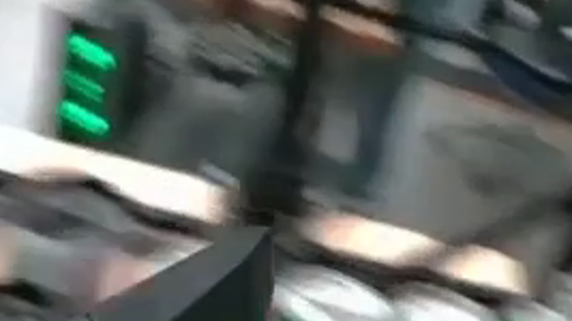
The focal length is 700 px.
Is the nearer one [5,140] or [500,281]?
[500,281]

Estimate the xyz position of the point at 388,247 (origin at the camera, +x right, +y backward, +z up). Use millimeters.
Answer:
(137, -909, -114)

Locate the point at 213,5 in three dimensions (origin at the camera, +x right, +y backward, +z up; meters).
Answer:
(-0.168, -1.758, 0.381)

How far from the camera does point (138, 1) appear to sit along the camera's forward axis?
183.3 cm

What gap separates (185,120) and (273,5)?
970mm

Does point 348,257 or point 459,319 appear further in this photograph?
point 348,257

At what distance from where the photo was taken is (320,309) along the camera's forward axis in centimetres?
37.1

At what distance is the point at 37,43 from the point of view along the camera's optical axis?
3139 mm

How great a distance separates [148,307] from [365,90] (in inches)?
84.46

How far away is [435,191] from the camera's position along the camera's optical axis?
2.888 meters

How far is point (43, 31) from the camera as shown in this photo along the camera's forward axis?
3.243 metres

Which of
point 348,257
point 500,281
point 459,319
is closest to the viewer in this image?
point 459,319

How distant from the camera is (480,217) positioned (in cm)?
279.6

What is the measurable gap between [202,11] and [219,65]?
41.91 inches

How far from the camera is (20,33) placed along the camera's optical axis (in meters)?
3.181

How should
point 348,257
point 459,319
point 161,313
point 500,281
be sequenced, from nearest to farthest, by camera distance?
point 161,313
point 459,319
point 500,281
point 348,257

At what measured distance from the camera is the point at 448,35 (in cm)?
191.0

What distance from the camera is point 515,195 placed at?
2.987 metres

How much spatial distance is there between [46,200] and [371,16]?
5.322ft

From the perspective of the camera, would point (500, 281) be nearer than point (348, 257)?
Yes

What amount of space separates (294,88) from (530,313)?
336mm

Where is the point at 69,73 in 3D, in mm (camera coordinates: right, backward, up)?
(-633, -2263, 265)

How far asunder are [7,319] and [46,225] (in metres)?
0.064
